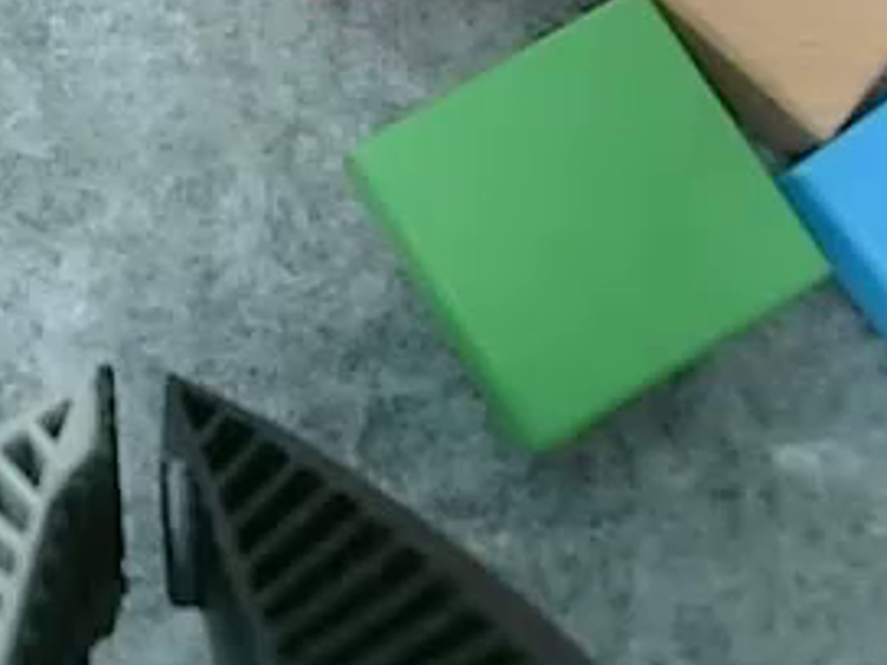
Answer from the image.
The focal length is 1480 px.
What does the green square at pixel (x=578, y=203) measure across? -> 0.038 m
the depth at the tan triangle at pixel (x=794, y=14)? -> 0.161 m
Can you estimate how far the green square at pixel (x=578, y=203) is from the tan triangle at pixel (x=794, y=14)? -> 0.033 m
